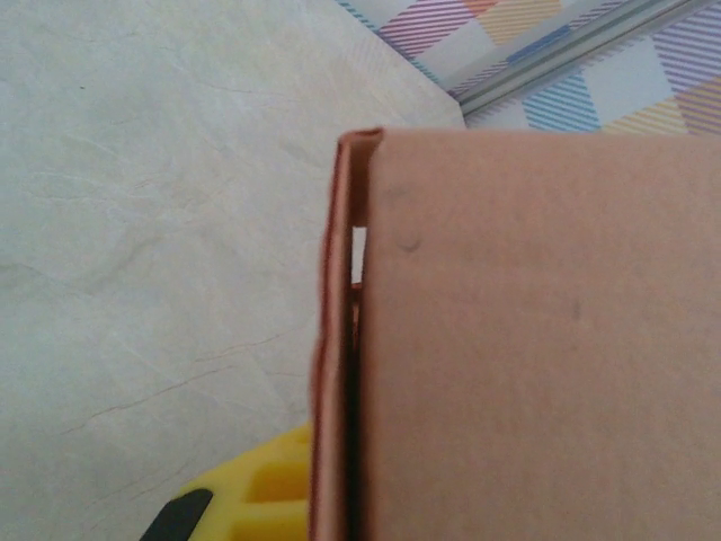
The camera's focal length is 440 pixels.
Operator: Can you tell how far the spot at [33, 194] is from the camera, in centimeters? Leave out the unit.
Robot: 15.7
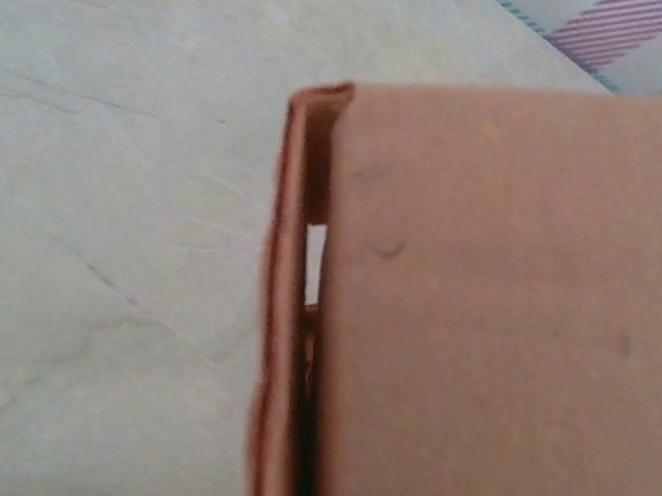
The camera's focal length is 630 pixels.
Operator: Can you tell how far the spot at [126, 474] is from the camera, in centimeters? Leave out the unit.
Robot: 16.1
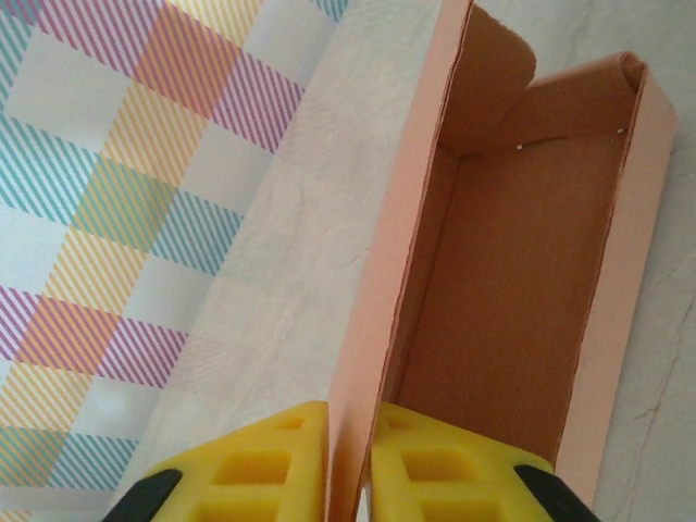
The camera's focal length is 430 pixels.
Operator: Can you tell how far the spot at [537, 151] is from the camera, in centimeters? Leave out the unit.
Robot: 18.4
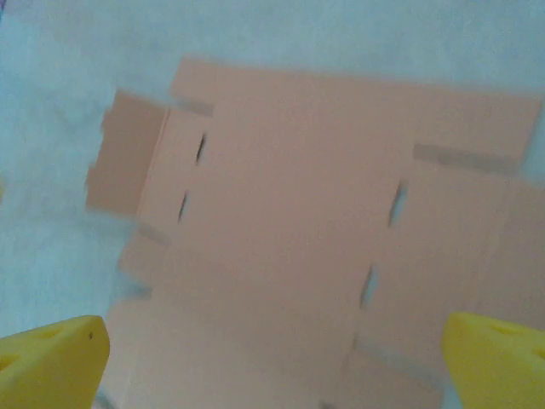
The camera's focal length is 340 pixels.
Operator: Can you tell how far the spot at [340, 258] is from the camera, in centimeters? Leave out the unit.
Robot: 18.6
